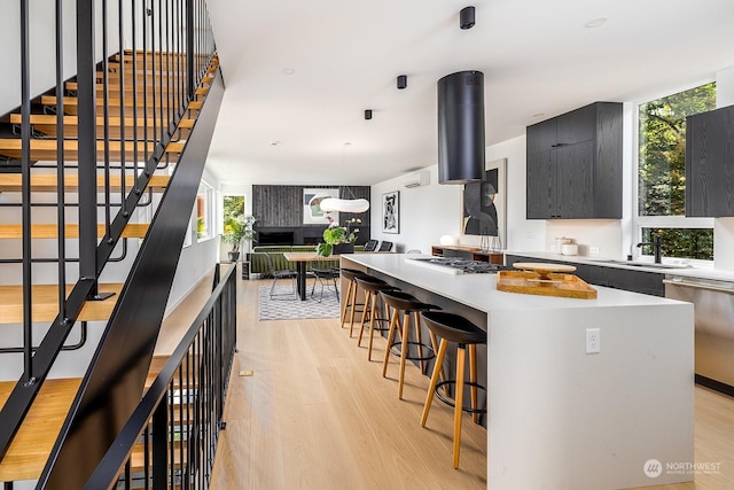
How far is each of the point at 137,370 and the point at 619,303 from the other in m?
2.11

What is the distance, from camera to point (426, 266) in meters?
3.79

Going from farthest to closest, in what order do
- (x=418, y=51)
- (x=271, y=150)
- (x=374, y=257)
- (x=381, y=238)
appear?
1. (x=381, y=238)
2. (x=271, y=150)
3. (x=374, y=257)
4. (x=418, y=51)

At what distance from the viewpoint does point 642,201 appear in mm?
4805

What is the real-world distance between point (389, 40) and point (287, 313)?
413cm

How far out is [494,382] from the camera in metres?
2.02

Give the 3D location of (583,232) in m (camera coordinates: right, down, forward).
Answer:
(2.53, -0.15, 5.40)

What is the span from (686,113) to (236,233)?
10327 millimetres

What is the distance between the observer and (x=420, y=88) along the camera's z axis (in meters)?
4.29

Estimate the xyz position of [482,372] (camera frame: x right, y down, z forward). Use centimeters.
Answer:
(73, 80, 291)

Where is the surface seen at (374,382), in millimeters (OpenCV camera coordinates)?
(58, 1071, 3588)

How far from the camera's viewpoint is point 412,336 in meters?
4.30

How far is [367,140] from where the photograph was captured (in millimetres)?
6824

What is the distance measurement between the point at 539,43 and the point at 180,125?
2.45 metres

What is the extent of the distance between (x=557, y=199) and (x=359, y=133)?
2700 mm

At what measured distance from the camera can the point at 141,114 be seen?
2.81 meters

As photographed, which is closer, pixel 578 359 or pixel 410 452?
pixel 578 359

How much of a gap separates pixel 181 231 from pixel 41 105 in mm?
1646

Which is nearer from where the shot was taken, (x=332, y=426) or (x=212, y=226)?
(x=332, y=426)

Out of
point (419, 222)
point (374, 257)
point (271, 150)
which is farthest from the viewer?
point (419, 222)

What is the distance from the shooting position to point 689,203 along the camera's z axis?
3.78 m

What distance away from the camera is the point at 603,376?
2.12 metres
